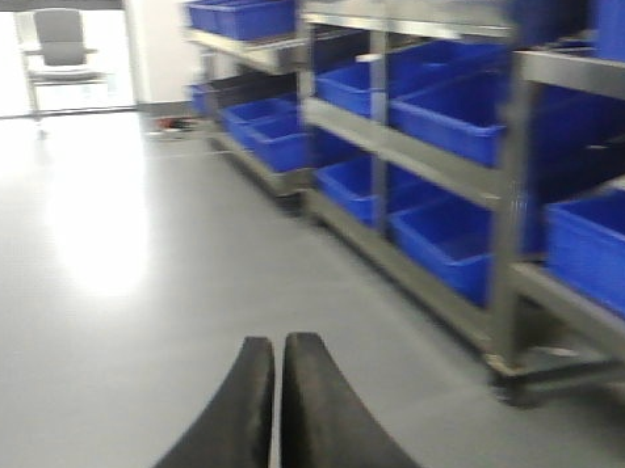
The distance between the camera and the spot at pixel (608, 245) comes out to 1.37 m.
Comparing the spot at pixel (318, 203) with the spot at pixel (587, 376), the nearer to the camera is the spot at pixel (587, 376).
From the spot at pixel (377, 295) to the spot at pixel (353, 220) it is 0.35 m.
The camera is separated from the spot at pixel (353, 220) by 2.50 m.
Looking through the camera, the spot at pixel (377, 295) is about 2.27 m away.
